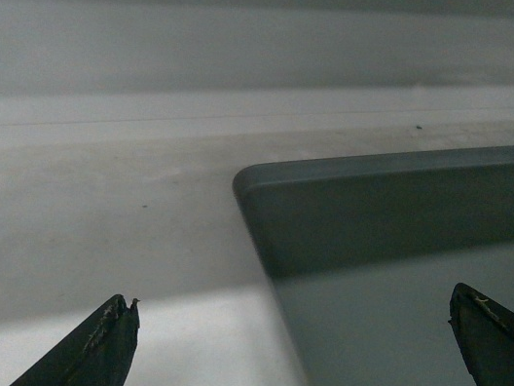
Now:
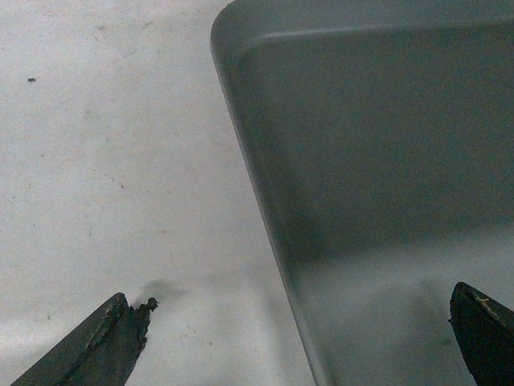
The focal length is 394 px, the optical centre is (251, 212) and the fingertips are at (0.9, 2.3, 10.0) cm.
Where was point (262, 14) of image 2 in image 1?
[256, 174]
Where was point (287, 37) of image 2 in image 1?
[269, 184]
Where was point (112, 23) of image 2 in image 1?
[180, 180]
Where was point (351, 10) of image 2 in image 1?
[304, 170]
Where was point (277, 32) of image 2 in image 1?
[264, 182]
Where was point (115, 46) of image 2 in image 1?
[183, 190]
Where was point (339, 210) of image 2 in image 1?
[295, 257]
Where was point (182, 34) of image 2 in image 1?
[216, 184]
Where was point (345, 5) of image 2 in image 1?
[300, 168]
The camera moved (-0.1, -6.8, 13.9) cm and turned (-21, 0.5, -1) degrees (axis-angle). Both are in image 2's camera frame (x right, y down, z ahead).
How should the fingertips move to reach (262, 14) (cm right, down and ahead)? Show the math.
Same point in image 1: (256, 174)
Lens distortion: small
Without the rotation = (256, 174) rotated by (21, -0.5, 1) degrees = (255, 16)
Parallax in x = 255 − 262 = -7 px, too small to triangulate
Depth by eye ≈ 16.2 cm
Right of the camera = (x − centre x) × depth / focal length = (262 − 251) × 16.2 / 394 = 0.5 cm
Down from the camera = (y − centre y) × depth / focal length = (14 − 212) × 16.2 / 394 = -8.1 cm
From the fingertips = (right, down, depth) − fingertips = (0.5, -8.1, 16.2) − (0.9, 2.3, 10.0) = (-0.4, -10.4, 6.2) cm
If I closed now, would that point be between the fingertips? no
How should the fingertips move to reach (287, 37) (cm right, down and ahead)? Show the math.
Same point in image 1: (269, 184)
Lens distortion: small
Without the rotation = (269, 184) rotated by (21, -0.5, 1) degrees = (269, 28)
Parallax in x = 269 − 287 = -18 px
Pixels from centre = 269 − 251 = 18 px
Depth = (focal length × move right − pixels from centre × move ahead) / parallax = (394 × (-0.1) − 18 × 13.9) / (-18) = (-39.4 − 250.2) / (-18) = -289.6 / (-18) = 16.1 cm
Right of the camera = (x − centre x) × depth / focal length = (287 − 251) × 16.1 / 394 = 1.5 cm
Down from the camera = (y − centre y) × depth / focal length = (37 − 212) × 16.1 / 394 = -7.2 cm
From the fingertips = (right, down, depth) − fingertips = (1.5, -7.2, 16.1) − (0.9, 2.3, 10.0) = (0.6, -9.5, 6.1) cm
If I closed now, would that point be between the fingertips? no
